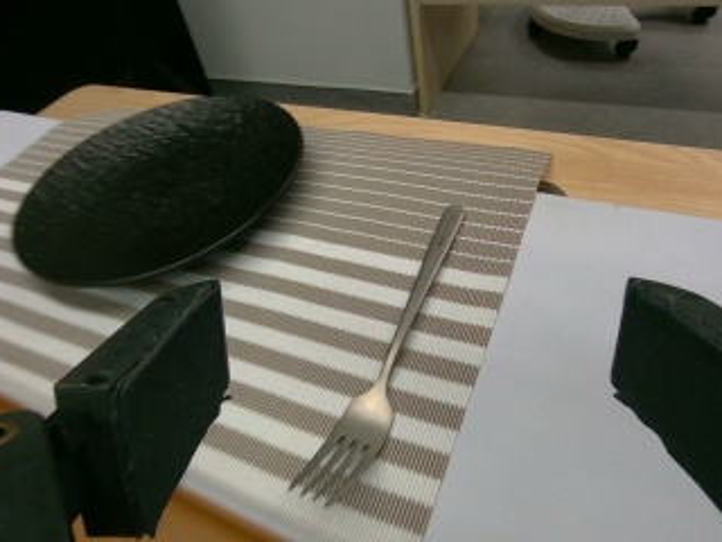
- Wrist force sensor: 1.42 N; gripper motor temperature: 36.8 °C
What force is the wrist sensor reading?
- The wrist force sensor reads 1.42 N.
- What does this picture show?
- A robot gripper is over a wooden table where a dark plate and a metal fork rest on a striped placemat.
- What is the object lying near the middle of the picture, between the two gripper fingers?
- It is a metal fork.
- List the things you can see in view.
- Plate, fork, striped mat, white paper, table, gripper fingers
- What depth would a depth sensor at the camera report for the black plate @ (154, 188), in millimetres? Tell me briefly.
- The range from the camera to the black plate @ (154, 188) is 367 mm.
